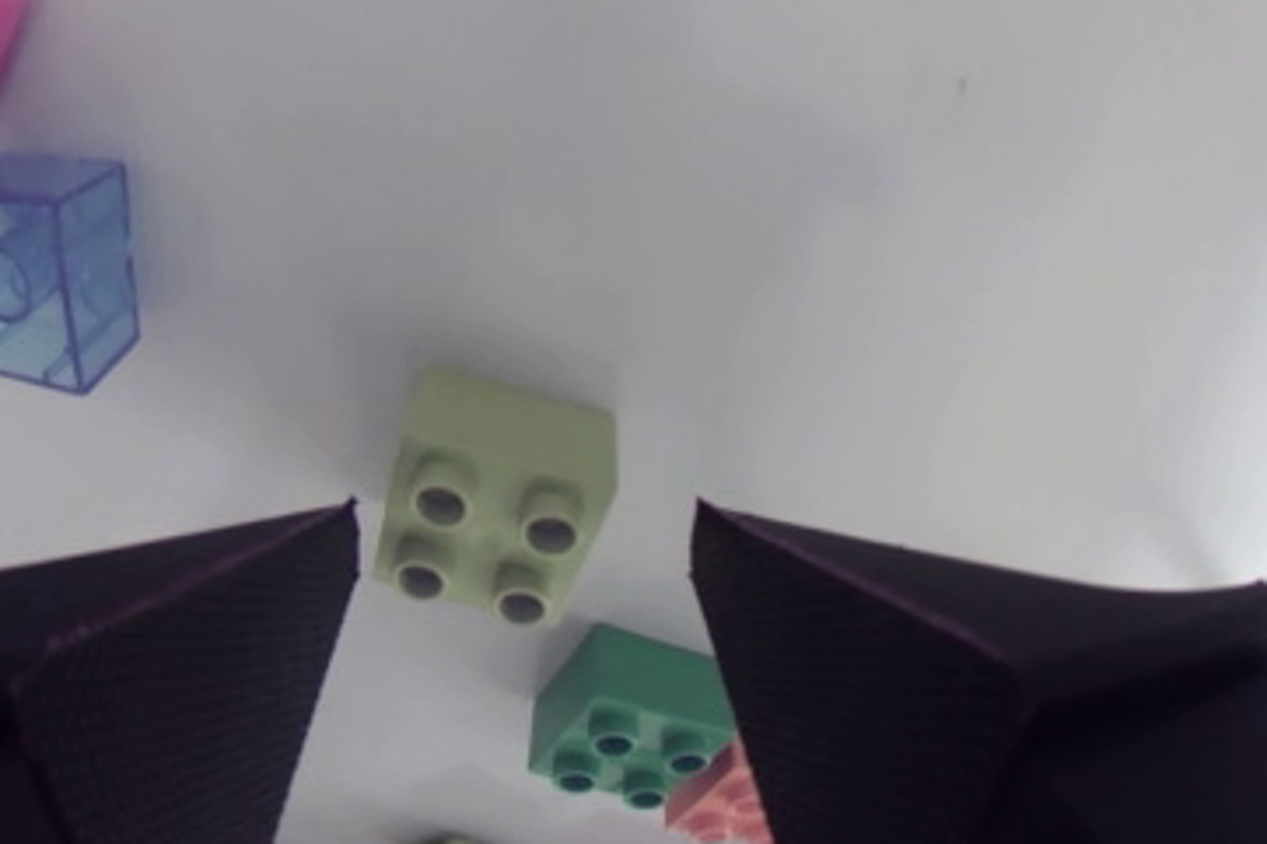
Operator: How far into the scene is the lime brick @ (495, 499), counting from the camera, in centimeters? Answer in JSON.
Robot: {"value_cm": 11.1}
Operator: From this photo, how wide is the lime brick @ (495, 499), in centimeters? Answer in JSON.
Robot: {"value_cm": 3.0}
